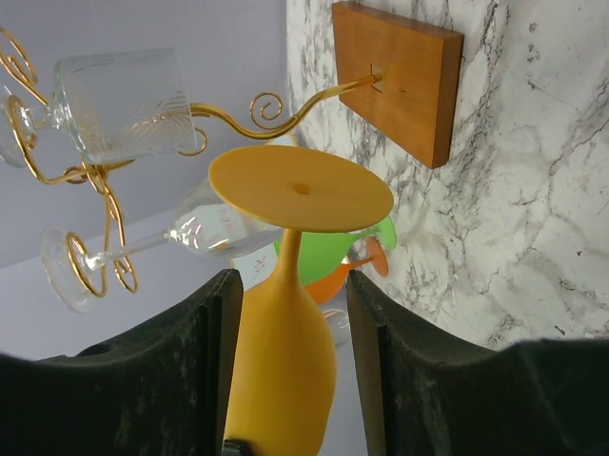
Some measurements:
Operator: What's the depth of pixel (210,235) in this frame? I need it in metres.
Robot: 0.283
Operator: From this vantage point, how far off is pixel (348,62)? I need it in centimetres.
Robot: 45.1
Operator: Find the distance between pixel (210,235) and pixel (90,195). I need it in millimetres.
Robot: 741
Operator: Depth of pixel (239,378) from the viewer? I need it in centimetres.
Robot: 17.6
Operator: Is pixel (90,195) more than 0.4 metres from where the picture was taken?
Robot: yes
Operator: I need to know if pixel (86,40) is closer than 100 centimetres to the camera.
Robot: yes
